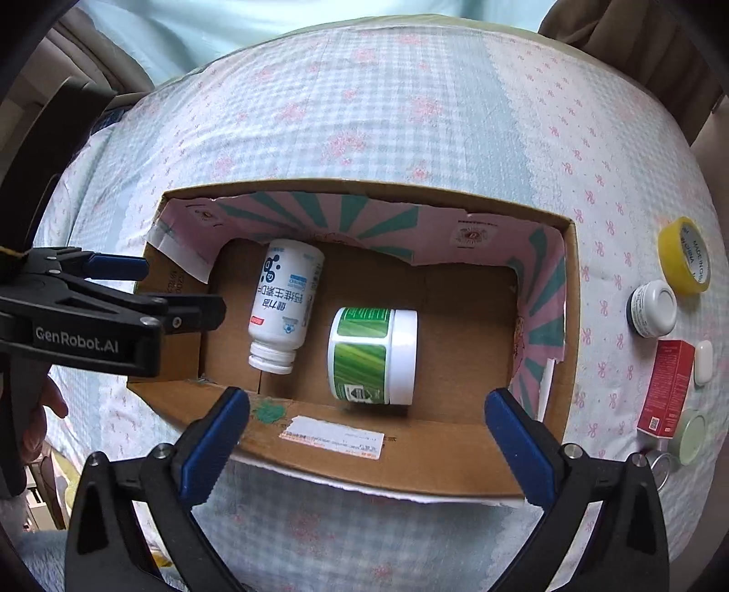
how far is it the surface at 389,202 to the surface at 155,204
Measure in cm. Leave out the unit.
38.1

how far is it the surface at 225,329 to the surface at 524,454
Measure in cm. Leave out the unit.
26.2

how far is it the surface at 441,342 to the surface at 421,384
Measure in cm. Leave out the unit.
3.8

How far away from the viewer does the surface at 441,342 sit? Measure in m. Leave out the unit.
0.219

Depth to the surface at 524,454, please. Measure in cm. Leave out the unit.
7.6

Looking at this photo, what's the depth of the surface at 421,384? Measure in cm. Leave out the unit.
21.7

